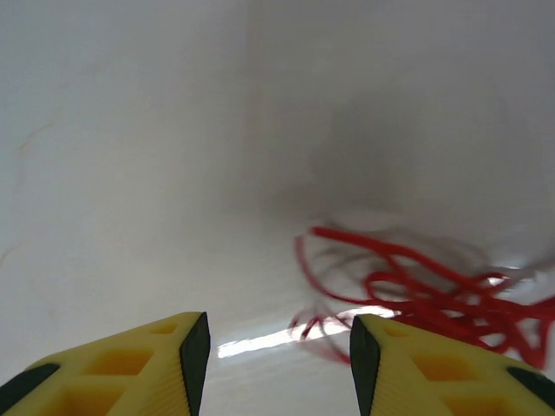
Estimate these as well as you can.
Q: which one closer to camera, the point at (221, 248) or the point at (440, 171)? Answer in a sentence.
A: Out of the point at (221, 248) and the point at (440, 171), closest to the camera is the point at (440, 171).
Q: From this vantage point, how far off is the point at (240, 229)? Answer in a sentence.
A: As far as I can tell, the point at (240, 229) is 0.127 m from the camera.
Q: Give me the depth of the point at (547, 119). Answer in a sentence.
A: The camera is separated from the point at (547, 119) by 0.095 m.
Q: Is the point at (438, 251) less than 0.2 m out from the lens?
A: yes
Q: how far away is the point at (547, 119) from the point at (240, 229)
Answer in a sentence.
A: The Euclidean distance from the point at (240, 229) to the point at (547, 119) measures 0.100 m.
